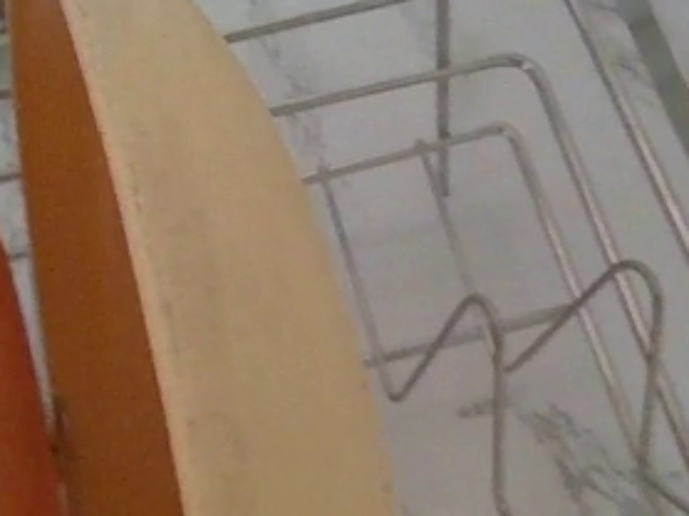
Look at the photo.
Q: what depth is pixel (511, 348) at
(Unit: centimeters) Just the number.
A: 29.1
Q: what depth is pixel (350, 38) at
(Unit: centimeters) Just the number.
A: 34.8
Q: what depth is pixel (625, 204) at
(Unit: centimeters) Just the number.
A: 31.1
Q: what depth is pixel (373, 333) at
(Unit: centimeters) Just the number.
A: 29.5
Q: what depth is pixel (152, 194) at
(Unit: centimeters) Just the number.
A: 8.0
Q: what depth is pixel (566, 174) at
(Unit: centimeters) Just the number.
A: 31.8
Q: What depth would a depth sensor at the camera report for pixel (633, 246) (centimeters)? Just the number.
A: 30.4
